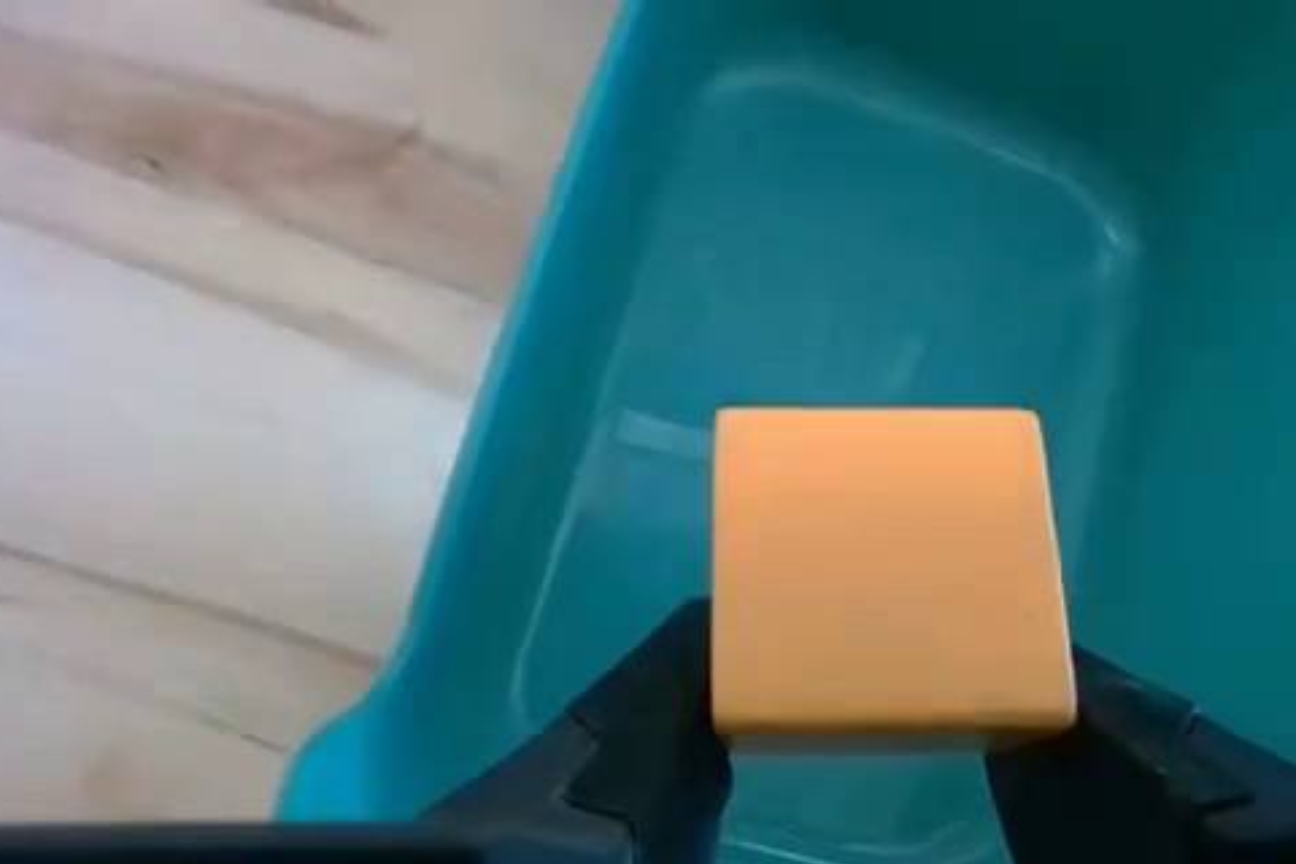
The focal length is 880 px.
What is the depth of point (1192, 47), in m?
0.181
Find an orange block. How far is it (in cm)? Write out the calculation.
Pixel: (886, 592)
Edge pixels: (714, 573), (1059, 573)
Size in the image = 1059 - 714 = 345 px
Real size: about 3.2 cm
Depth = focal length * real size / size in the image = 880 * 3.2 / 345 = 8.2 cm
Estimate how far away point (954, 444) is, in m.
0.086
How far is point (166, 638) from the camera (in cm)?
17.2
